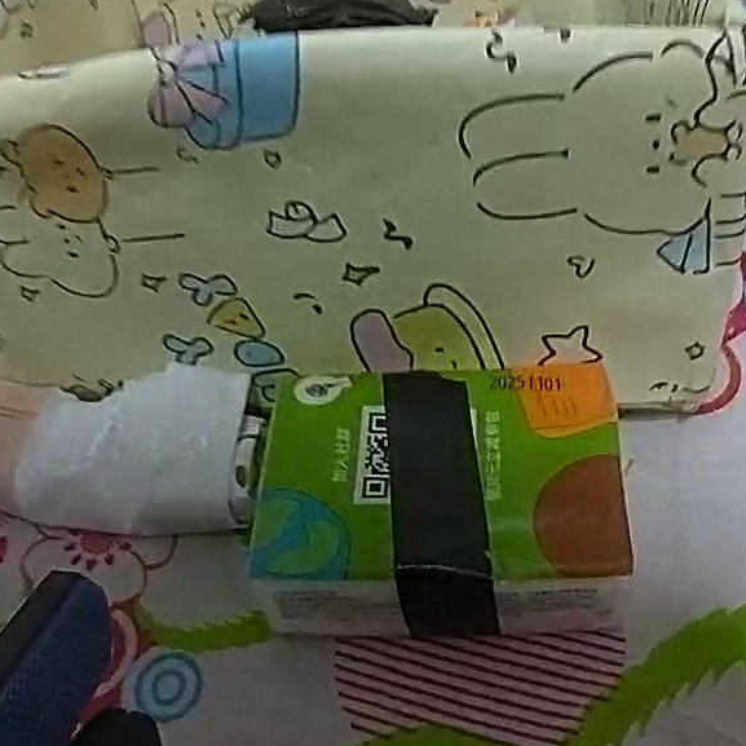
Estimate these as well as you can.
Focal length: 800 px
Query: Can you estimate how wide the tissue pack at x=416, y=504 actually is? (in millimetres) Digits only.
Result: 70
Query: If you measured straight from the fabric storage box at x=107, y=182 to the tissue pack at x=416, y=504 with a ruler, what would you get? (in millimetres) Digits only.
Result: 86
